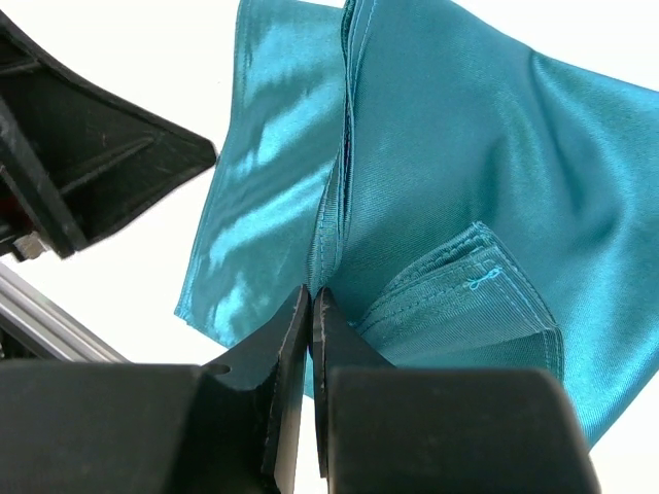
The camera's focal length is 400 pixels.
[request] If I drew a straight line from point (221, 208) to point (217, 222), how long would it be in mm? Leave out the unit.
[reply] 11
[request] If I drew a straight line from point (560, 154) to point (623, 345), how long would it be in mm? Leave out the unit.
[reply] 102
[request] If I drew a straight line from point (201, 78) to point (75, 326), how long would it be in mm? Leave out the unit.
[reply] 259
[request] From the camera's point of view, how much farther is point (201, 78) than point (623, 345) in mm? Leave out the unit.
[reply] 58
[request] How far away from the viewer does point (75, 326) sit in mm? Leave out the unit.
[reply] 368
